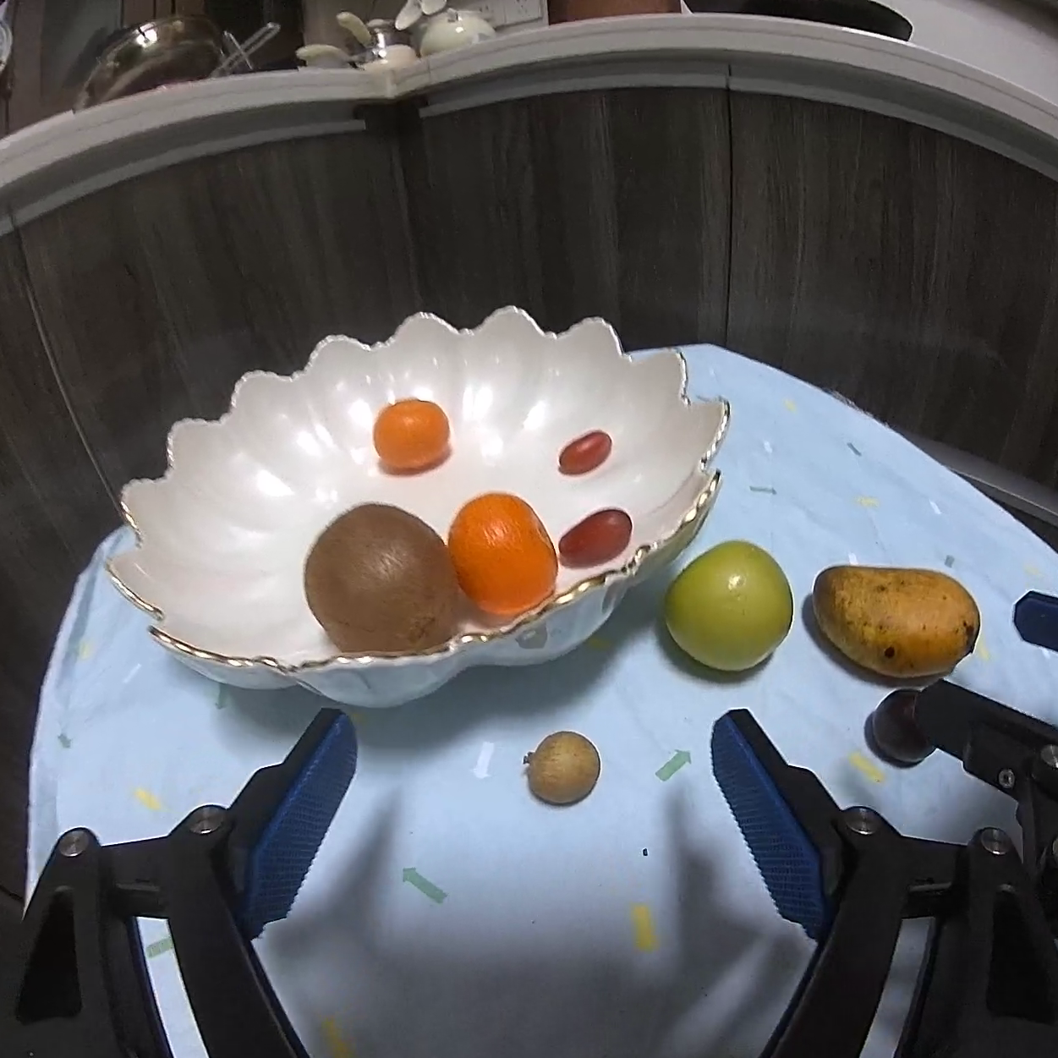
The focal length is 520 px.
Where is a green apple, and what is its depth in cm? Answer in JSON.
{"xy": [728, 608], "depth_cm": 16.3}
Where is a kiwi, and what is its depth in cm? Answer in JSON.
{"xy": [380, 582], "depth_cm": 15.6}
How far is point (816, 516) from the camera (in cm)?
24.7
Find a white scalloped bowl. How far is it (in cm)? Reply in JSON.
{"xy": [253, 483], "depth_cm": 26.4}
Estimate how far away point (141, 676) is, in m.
0.193
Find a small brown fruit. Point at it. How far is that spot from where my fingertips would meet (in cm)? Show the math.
Where the fingertips would meet: pixel (530, 710), depth ≈ 13.1 cm
Small brown fruit: pixel (563, 765), depth ≈ 14.8 cm
Forward = object depth - fingertip depth = 14.8 - 13.1 = 1.7 cm
Right of the fingertips ≈ 1.0 cm
Down from the fingertips ≈ 2.2 cm
Total distance = sqrt(forward^2 + right^2 + down^2) = sqrt(1.7^2 + 1.0^2 + 2.2^2) = 3.0 cm
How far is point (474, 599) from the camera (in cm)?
18.8
